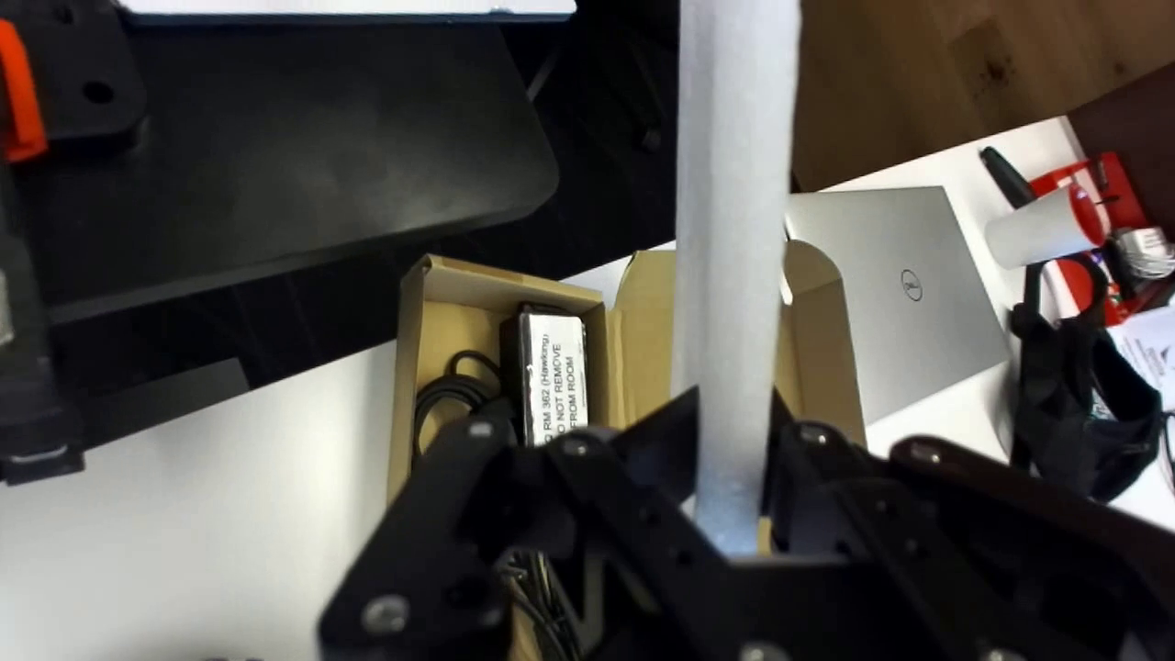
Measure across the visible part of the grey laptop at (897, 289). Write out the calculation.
Physical size ≈ 23.8 cm
Opposite edges: (857, 192), (939, 389)
Size in the image = √((939 - 857)² + (389 - 192)²) = 213 px
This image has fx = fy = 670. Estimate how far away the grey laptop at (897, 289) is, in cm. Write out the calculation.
Depth = focal length × physical size / size in the image = 670 × 23.8 / 213 = 74.9 cm
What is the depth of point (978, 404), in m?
0.799
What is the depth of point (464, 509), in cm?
10.4
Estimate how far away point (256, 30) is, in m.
0.251
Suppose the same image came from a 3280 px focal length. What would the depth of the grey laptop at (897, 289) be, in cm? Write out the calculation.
Depth = focal length × physical size / size in the image = 3280 × 23.8 / 213 = 366.5 cm
